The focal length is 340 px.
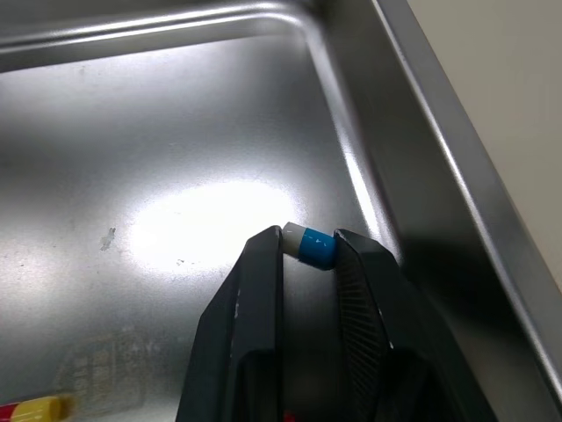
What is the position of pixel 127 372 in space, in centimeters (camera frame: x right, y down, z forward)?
(-4.2, 4.3, 9.3)

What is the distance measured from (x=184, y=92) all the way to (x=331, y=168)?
0.206 feet

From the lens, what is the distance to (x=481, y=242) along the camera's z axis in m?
0.08

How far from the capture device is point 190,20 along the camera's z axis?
5.55 inches

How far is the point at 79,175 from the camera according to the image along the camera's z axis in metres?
0.12

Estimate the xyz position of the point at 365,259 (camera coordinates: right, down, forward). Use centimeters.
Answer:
(1.8, 1.0, 7.5)

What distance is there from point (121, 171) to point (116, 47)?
59mm

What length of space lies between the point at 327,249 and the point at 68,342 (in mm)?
77

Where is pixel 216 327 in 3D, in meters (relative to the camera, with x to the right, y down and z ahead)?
(-0.012, 0.021, 0.064)

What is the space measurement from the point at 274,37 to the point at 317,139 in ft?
0.17

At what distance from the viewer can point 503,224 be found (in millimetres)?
80

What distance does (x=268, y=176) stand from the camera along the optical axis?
117 millimetres

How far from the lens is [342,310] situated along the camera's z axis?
89 millimetres

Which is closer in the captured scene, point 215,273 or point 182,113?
point 215,273

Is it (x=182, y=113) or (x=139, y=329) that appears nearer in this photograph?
(x=139, y=329)

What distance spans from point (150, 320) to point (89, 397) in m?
0.02

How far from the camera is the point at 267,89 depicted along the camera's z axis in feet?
0.43

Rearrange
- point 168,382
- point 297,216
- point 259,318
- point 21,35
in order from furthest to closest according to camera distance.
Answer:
point 21,35 > point 297,216 > point 168,382 > point 259,318

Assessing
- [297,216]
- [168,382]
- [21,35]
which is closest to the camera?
[168,382]

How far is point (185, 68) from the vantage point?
135mm

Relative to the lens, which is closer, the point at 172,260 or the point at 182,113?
the point at 172,260

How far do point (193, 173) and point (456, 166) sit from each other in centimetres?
8.0

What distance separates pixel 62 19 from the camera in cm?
13.2
